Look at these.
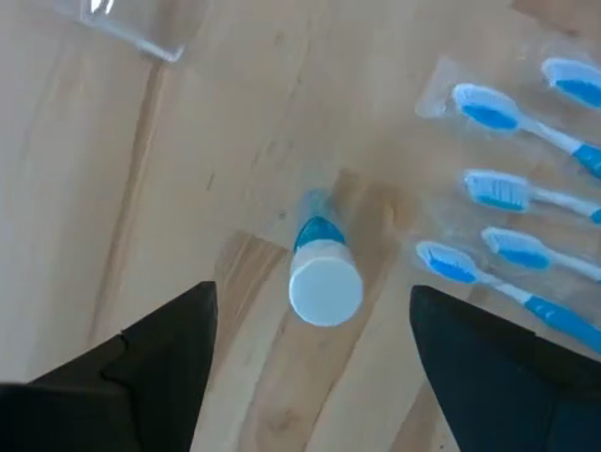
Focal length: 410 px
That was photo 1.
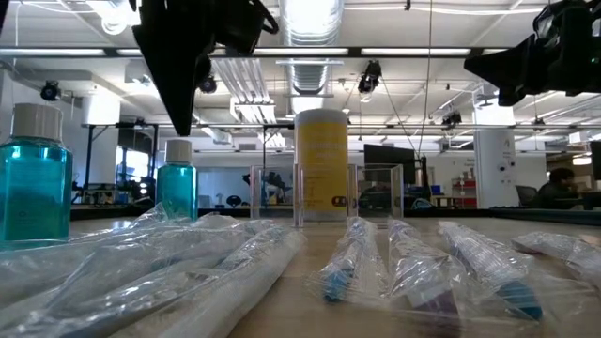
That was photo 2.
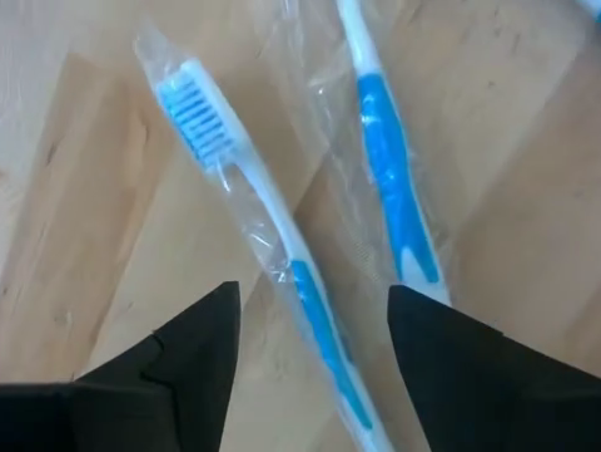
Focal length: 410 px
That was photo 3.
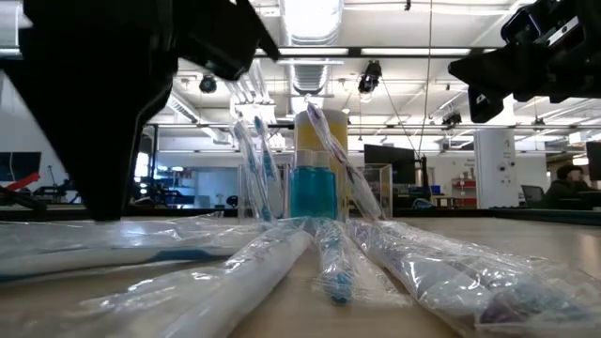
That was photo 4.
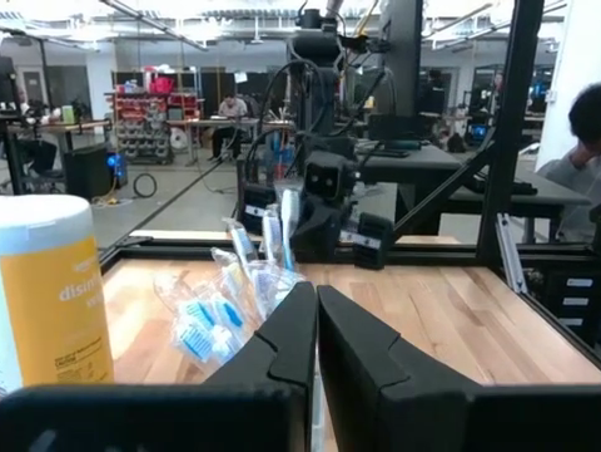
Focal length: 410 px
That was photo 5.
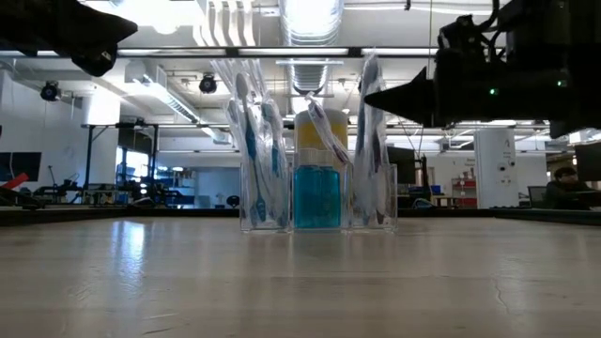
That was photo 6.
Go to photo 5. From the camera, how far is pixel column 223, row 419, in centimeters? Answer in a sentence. The range from the camera to pixel column 223, row 419 is 3.5 cm.
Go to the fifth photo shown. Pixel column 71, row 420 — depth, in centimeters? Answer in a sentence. Pixel column 71, row 420 is at a depth of 3.4 cm.
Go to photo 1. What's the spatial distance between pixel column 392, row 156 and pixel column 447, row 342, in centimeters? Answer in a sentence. distance from pixel column 392, row 156 to pixel column 447, row 342 is roughly 16.2 cm
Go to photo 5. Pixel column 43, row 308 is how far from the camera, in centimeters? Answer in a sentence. The image puts pixel column 43, row 308 at a depth of 31.5 cm.
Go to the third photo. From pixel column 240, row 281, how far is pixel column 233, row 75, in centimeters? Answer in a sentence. From pixel column 240, row 281 to pixel column 233, row 75 it is 6.4 cm.
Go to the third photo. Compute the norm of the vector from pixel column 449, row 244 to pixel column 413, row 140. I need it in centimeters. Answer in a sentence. Pixel column 413, row 140 lies at a distance from pixel column 449, row 244 of about 3.4 cm.
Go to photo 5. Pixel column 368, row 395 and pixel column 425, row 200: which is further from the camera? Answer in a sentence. Comparing how far pixel column 368, row 395 and pixel column 425, row 200 are from the camera, the farther is pixel column 425, row 200.
